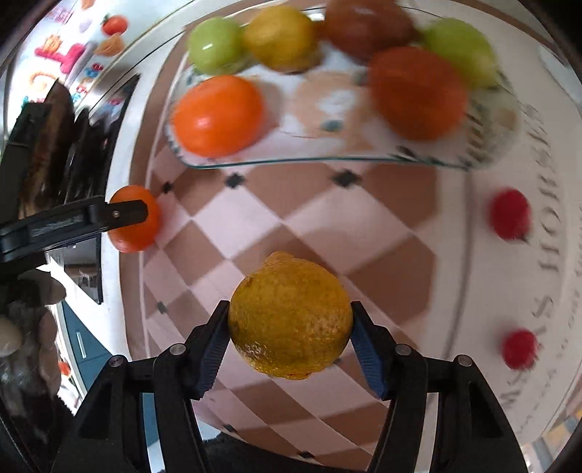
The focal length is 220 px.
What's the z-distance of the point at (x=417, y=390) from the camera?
4.8 centimetres.

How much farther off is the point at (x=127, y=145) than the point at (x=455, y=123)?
15.6 centimetres.

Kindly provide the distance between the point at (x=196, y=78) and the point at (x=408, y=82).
19.0 centimetres.

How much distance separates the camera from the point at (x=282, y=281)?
8.8 centimetres.

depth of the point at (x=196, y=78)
15.7 centimetres.

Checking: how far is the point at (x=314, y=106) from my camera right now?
13.2 centimetres.

